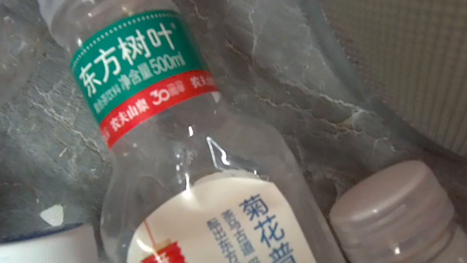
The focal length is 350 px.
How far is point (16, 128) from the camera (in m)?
0.14
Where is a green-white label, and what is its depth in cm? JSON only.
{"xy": [139, 71], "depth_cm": 9.9}
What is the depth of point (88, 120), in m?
0.14
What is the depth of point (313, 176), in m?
0.16
